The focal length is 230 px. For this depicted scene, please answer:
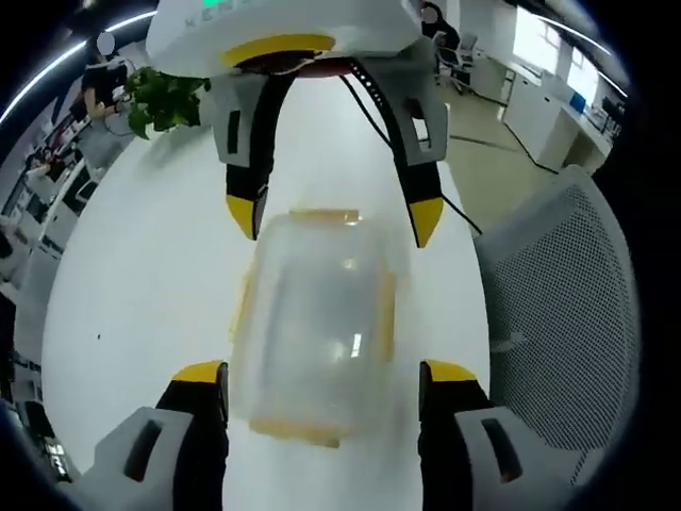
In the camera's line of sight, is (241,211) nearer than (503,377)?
Yes

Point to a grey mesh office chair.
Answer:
(564, 309)

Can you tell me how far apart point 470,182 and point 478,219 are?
350 mm

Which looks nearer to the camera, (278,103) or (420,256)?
(278,103)

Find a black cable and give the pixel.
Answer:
[460,212]

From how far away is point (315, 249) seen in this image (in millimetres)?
259

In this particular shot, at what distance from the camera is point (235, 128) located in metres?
0.097

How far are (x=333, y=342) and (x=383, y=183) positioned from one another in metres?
0.218

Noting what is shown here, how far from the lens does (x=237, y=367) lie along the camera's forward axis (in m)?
0.201

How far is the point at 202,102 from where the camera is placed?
398mm

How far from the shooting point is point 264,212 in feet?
0.959

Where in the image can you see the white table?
(138, 277)

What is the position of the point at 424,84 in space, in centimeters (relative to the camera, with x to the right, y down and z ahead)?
(3.7, -7.2, 6.7)

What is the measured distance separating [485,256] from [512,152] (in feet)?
7.837

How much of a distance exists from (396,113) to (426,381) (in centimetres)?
12.0

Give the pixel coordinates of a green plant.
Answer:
[160, 101]

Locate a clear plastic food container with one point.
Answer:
[314,325]

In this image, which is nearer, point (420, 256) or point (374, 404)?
point (374, 404)

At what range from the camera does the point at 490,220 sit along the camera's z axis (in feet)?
4.171

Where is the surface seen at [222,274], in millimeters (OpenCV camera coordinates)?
(-138, 20, 253)

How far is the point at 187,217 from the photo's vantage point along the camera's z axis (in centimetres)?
30.7

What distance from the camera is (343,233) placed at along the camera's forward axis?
266 millimetres
